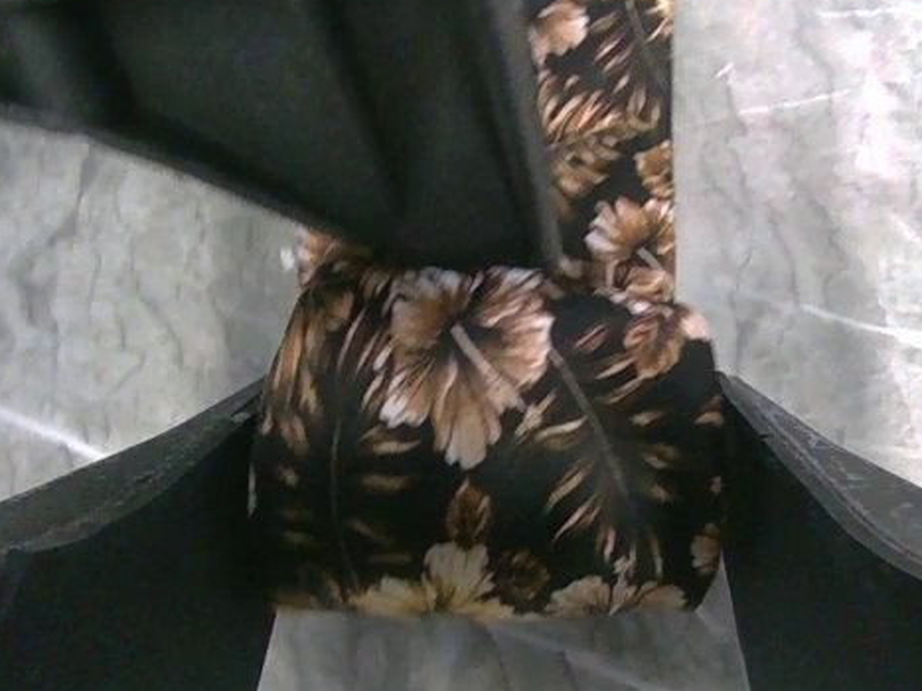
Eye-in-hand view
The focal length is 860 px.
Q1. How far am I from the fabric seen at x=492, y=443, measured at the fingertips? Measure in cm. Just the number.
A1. 3.6

